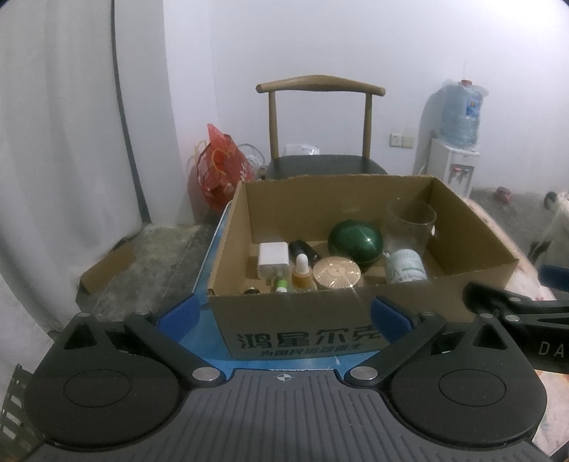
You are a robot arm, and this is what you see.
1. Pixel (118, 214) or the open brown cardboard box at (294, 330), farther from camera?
pixel (118, 214)
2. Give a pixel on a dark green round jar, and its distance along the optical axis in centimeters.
(355, 242), 34 cm
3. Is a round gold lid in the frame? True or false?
true
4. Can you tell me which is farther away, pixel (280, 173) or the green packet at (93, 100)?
not visible
